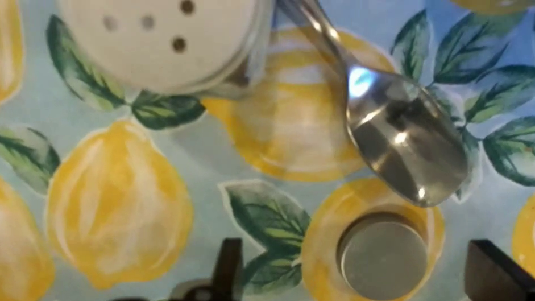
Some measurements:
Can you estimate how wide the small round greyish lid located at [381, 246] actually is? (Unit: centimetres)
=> My estimate is 4.4 cm.
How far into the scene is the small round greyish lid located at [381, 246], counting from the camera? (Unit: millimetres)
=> I'd say 197 mm.
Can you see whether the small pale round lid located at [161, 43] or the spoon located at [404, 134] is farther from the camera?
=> The spoon, by depth.
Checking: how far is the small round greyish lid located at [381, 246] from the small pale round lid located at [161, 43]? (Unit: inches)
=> It's about 5.7 in.
